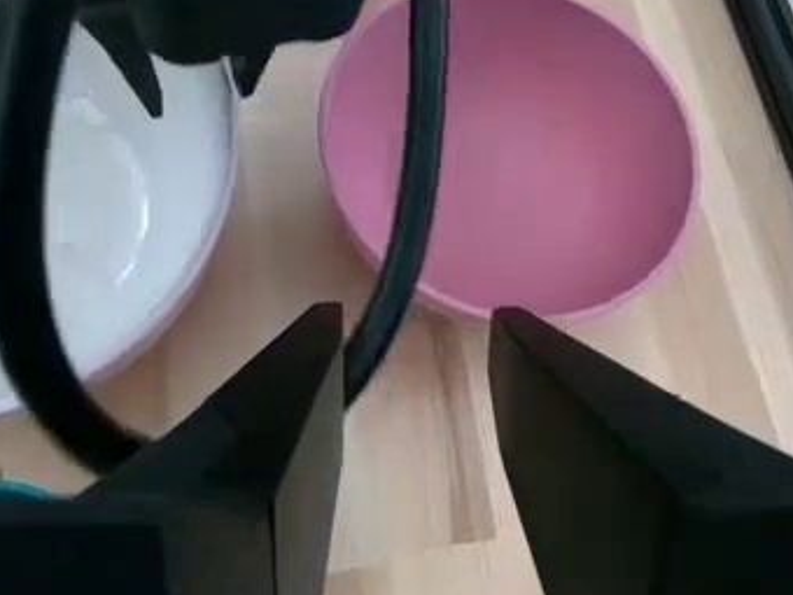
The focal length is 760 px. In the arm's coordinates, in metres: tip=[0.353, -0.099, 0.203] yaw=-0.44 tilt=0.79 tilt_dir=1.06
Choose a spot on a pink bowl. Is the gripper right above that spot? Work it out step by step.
Pink bowl: pixel (511, 145)
Spot straight below the gripper: (337, 488)
Offset right in the image ≈ 0.082 m
Offset up in the image ≈ 0.156 m
Image right, in the arm's axes = (cos(yaw), sin(yaw)) = (cos(-0.44), sin(-0.44)) = (0.905, -0.426)
Image up, in the arm's axes = (-sin(yaw), cos(yaw)) = (0.426, 0.905)
Move = offset right × image right + offset up × image up = 0.082 × (0.905, -0.426) + 0.156 × (0.426, 0.905) = (0.141, 0.106) m
New position = tip + move = (0.353, -0.099) + (0.141, 0.106) = (0.494, 0.007) m
Distance to move = √(0.141² + 0.106²) = 0.176 m
Lined up (within 0.02 m)? 0.176 ≥ 0.02, so no
